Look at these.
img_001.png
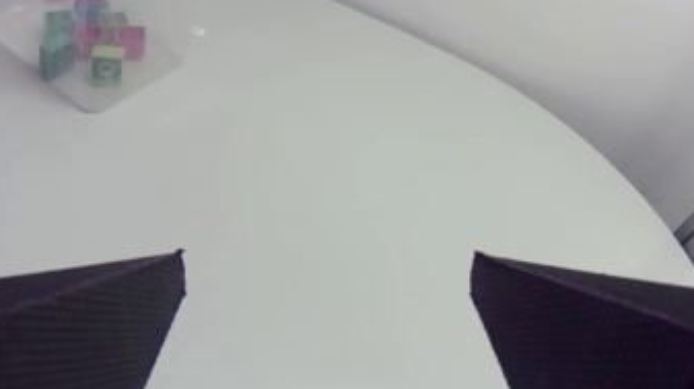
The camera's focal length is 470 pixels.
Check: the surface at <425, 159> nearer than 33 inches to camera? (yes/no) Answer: yes
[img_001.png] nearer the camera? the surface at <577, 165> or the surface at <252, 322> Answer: the surface at <252, 322>
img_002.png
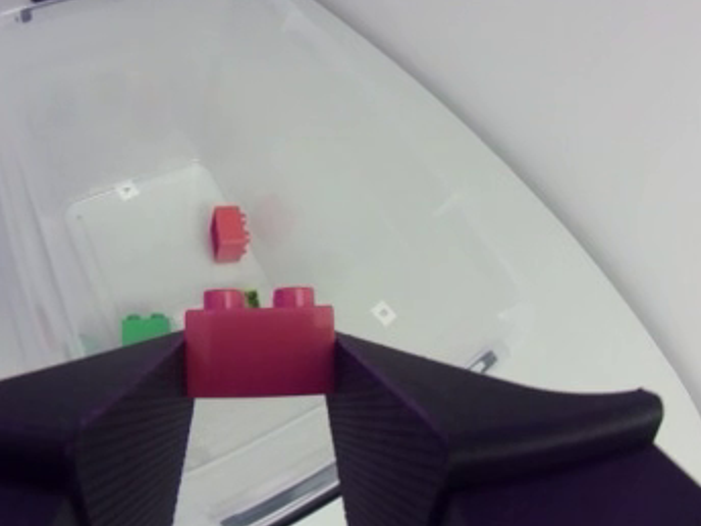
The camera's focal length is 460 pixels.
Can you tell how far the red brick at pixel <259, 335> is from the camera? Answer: 3.7 inches
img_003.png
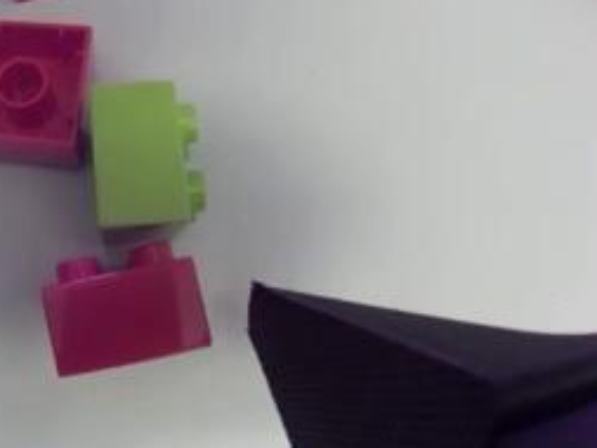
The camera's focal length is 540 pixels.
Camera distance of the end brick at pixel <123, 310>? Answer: 4.0 inches
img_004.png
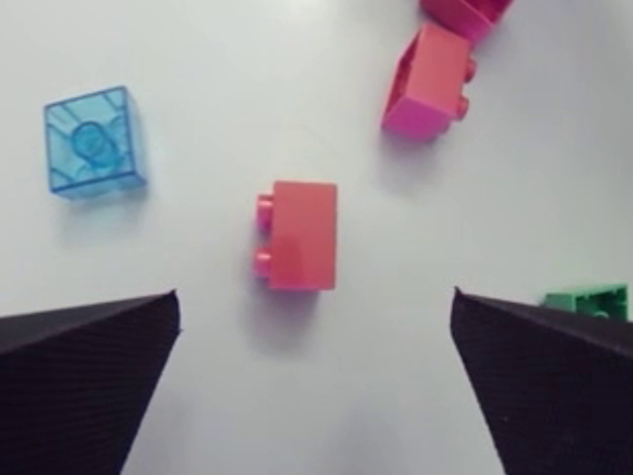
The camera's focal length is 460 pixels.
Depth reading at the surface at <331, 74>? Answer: 6.7 inches
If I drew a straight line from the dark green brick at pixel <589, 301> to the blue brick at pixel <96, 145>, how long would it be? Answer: 7.7 inches
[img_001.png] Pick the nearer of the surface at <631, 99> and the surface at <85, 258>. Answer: the surface at <85, 258>
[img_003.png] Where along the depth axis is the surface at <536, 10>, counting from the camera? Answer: 7.8 inches
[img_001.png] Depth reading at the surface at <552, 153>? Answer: 24.3 inches
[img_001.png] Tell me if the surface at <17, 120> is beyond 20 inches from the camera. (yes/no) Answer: no
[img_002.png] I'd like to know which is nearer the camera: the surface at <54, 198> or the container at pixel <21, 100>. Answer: the container at pixel <21, 100>
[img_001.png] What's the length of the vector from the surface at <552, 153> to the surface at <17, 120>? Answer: 25.3 inches
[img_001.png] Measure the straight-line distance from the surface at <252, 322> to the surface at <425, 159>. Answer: 10.7 inches
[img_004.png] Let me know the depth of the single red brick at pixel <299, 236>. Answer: 5.3 inches
